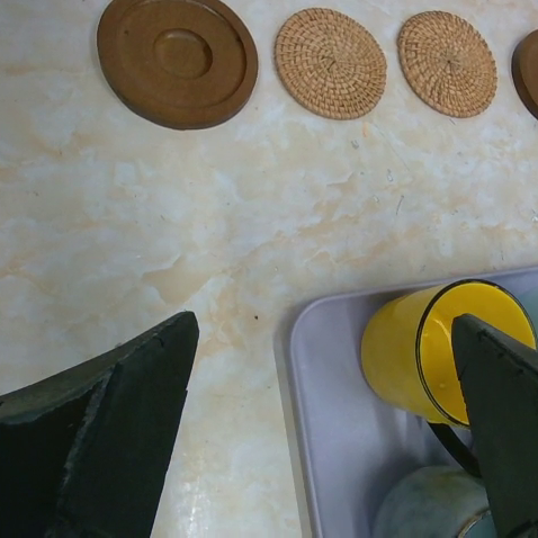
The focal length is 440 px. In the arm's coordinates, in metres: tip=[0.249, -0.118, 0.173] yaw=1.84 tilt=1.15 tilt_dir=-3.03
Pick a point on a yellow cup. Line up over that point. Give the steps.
Yellow cup: pixel (408, 355)
Spot straight below the gripper: (247, 353)
Gap right in the image ~ 0.079 m
Gap up in the image ~ -0.003 m
Image right, in the arm's axes = (cos(yaw), sin(yaw)) = (cos(1.84), sin(1.84)) = (-0.266, 0.964)
Image up, in the arm's axes = (-sin(yaw), cos(yaw)) = (-0.964, -0.266)
Move = gap right * image right + gap up * image up = 0.079 * (-0.266, 0.964) + (-0.003) * (-0.964, -0.266) = (-0.018, 0.077) m
Target = tip + move = (0.249, -0.118) + (-0.018, 0.077) = (0.231, -0.041) m
Length of the move = sqrt((-0.018)**2 + 0.077**2) = 0.079 m
Lined up before moving (within 0.02 m)? 0.079 >= 0.02, so no
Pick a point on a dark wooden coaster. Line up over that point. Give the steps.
Dark wooden coaster: pixel (177, 56)
Spot straight below the gripper: (247, 353)
Gap right in the image ~ -0.063 m
Gap up in the image ~ 0.205 m
Image right, in the arm's axes = (cos(yaw), sin(yaw)) = (cos(1.84), sin(1.84)) = (-0.266, 0.964)
Image up, in the arm's axes = (-sin(yaw), cos(yaw)) = (-0.964, -0.266)
Move = gap right * image right + gap up * image up = -0.063 * (-0.266, 0.964) + 0.205 * (-0.964, -0.266) = (-0.181, -0.115) m
Target = tip + move = (0.249, -0.118) + (-0.181, -0.115) = (0.068, -0.233) m
Length of the move = sqrt((-0.181)**2 + (-0.115)**2) = 0.214 m
Lined up before moving (within 0.02 m)? 0.214 >= 0.02, so no
